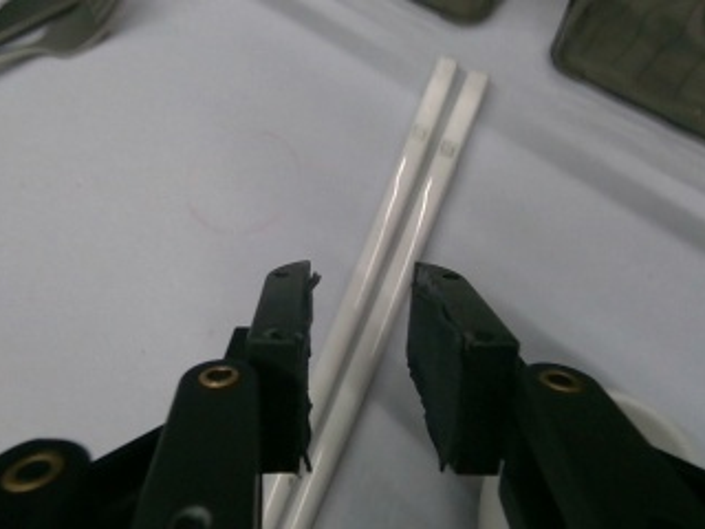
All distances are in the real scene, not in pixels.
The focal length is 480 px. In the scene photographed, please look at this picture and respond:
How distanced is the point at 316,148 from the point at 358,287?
5.1cm

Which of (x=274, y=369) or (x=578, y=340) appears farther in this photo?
(x=578, y=340)

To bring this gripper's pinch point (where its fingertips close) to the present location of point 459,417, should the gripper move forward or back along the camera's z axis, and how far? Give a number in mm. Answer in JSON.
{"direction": "back", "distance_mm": 38}

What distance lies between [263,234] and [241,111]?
5.0 cm

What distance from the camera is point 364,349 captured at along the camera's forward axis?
0.444 feet

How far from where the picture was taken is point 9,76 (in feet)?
0.599

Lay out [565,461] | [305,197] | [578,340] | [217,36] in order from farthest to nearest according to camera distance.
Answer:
1. [217,36]
2. [305,197]
3. [578,340]
4. [565,461]

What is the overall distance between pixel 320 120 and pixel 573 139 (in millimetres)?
81

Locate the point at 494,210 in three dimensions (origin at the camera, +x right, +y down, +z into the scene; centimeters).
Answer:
(4.2, -1.6, 14.8)

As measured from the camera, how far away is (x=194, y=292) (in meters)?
0.144

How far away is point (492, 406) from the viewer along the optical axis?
0.242ft

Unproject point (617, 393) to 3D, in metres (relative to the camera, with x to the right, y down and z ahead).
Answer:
(0.067, 0.033, 0.127)

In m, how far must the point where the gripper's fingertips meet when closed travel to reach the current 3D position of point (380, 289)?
0.030

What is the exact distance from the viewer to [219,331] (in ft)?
0.458

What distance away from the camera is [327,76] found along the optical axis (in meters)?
0.170

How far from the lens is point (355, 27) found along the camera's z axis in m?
0.176

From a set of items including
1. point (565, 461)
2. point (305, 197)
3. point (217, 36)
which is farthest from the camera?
point (217, 36)

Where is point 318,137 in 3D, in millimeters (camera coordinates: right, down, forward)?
(-12, -43, 161)

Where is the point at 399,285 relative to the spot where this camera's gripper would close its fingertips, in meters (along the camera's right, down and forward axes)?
(0.014, 0.000, 0.028)

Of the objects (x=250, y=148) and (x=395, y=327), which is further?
(x=250, y=148)

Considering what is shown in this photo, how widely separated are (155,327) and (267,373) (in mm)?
84

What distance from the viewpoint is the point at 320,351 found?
136mm

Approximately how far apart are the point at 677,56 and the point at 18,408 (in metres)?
0.211

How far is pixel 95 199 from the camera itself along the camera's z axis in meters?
0.159

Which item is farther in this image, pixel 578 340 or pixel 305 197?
pixel 305 197

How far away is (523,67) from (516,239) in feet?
0.207

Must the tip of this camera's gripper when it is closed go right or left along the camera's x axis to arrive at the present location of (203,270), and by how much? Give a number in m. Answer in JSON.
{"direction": "left", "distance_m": 0.046}
